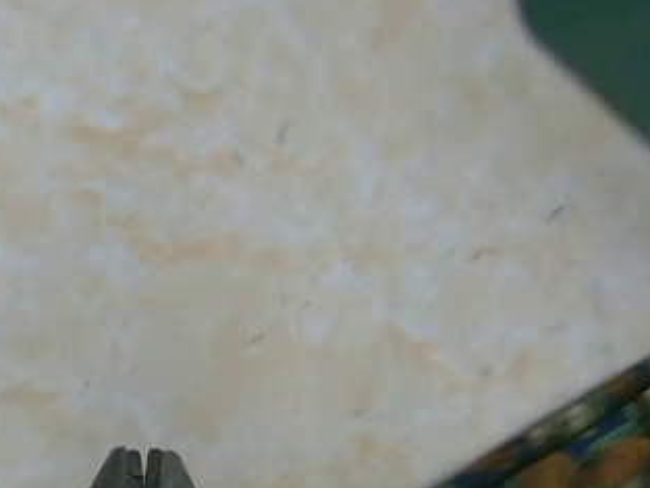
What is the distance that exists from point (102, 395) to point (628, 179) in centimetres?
36.6

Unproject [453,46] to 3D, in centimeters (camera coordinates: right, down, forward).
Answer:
(5.7, -9.1, 44.8)

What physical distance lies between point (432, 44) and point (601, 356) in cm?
19.8

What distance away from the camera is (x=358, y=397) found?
0.380 m

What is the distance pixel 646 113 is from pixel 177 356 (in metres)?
0.331

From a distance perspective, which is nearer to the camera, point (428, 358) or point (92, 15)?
point (92, 15)

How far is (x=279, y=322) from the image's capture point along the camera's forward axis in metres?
0.352

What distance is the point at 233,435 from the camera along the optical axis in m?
0.330

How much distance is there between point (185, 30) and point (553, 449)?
275 mm

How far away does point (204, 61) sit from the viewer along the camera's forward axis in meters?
0.338

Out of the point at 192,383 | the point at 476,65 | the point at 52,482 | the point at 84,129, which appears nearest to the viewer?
the point at 52,482

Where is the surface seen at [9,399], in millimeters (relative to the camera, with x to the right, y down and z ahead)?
(-98, 48, 267)

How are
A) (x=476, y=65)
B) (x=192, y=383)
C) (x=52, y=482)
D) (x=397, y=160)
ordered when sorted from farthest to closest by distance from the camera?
(x=476, y=65) → (x=397, y=160) → (x=192, y=383) → (x=52, y=482)

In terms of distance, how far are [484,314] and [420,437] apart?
7.4cm

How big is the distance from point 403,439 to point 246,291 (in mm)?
108

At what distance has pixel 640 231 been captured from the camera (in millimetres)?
560

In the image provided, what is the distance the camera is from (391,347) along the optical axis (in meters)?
0.398

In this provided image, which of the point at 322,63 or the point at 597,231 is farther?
the point at 597,231

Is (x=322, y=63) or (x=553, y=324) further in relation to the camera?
(x=553, y=324)

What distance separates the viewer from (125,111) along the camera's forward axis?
310 mm

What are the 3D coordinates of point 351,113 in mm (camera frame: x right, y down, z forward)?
(9, -54, 394)

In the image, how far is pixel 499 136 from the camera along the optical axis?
18.42 inches

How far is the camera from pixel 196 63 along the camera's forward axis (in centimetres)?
33.6
